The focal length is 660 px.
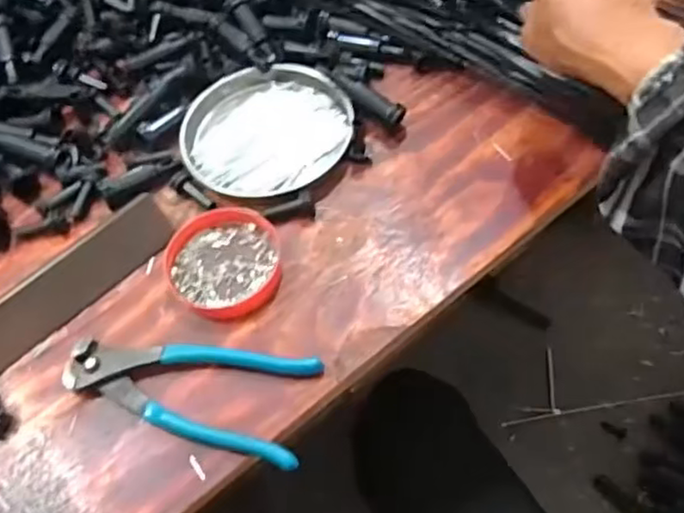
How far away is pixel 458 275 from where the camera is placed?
464 millimetres

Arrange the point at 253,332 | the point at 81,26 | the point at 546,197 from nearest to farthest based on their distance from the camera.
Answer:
the point at 253,332 → the point at 546,197 → the point at 81,26

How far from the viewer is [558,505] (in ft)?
3.578

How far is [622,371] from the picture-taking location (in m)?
1.160

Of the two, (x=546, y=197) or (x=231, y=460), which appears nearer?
(x=231, y=460)

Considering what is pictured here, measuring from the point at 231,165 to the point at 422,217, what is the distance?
0.157 meters

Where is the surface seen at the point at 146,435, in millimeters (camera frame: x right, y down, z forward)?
(-121, 111, 409)

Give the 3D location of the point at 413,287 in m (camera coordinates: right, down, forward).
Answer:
(0.050, 0.021, 0.459)

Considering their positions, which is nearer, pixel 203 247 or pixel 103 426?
pixel 103 426

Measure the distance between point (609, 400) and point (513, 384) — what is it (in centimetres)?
18.6

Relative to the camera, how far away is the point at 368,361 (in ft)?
1.420

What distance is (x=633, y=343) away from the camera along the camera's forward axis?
1.148 metres

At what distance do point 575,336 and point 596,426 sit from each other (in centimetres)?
16.7

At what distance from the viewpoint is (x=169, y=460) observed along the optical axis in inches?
15.82

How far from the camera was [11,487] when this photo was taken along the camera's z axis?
405mm

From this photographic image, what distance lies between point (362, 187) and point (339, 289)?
9.3 cm

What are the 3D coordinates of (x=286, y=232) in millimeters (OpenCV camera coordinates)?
(-41, -17, 482)

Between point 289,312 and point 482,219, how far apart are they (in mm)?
158

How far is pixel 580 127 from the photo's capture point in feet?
1.733

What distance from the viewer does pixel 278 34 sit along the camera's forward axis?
1.874 ft

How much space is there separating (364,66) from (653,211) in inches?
10.66

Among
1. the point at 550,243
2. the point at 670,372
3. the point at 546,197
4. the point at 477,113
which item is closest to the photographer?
the point at 546,197
